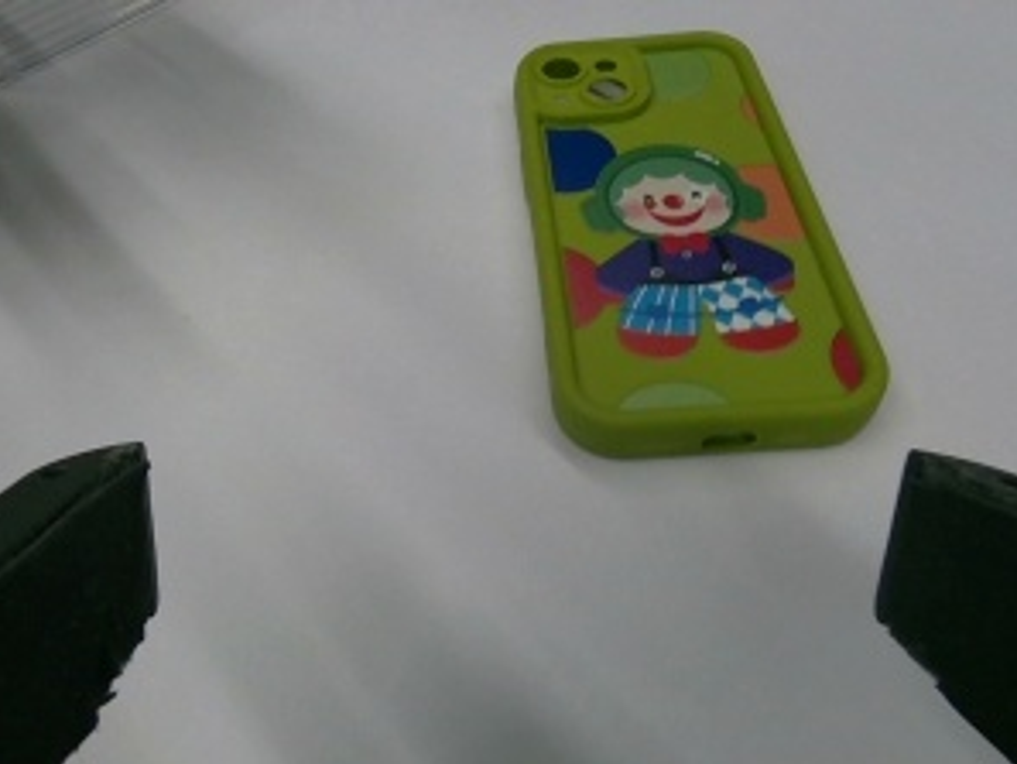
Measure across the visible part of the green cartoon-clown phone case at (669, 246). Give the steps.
True span ≈ 7.5 cm
Edges: (539, 263), (828, 226)
Apparent span = √((828 − 539)² + (263 − 226)²) = 291 px
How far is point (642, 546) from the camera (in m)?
0.16
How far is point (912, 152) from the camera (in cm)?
21.3
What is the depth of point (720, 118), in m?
0.21
